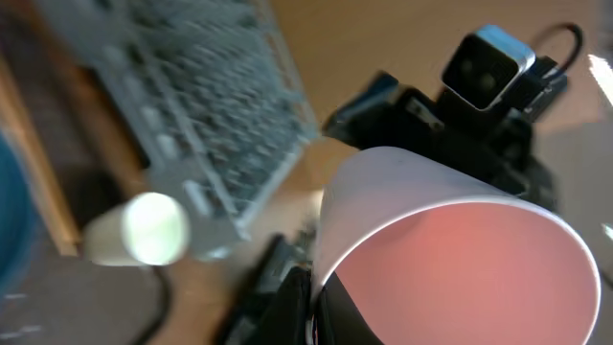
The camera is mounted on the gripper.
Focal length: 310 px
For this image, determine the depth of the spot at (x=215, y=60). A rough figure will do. 63 cm
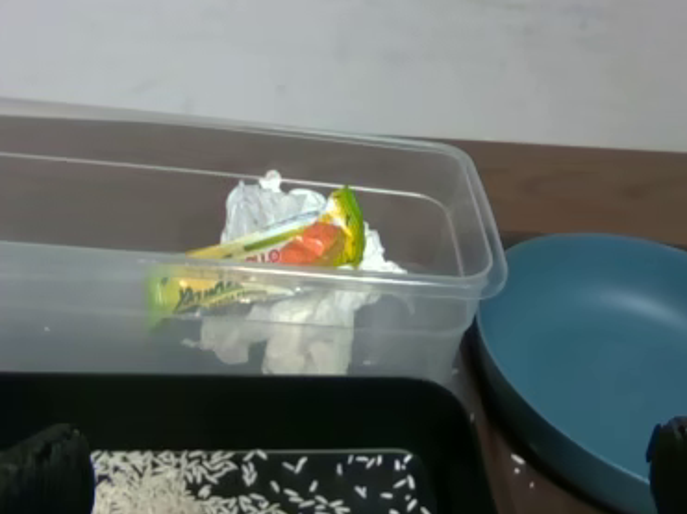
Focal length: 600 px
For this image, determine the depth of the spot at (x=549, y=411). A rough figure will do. 31 cm
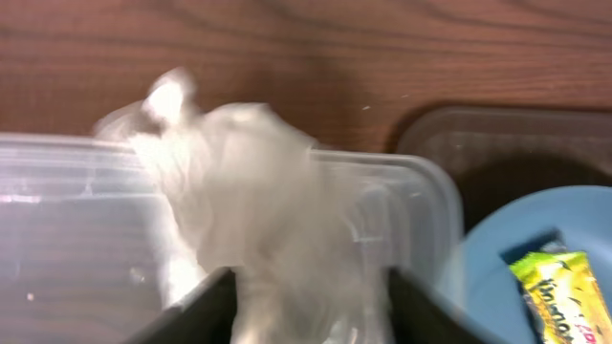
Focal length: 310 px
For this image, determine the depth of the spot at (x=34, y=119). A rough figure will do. 23 cm
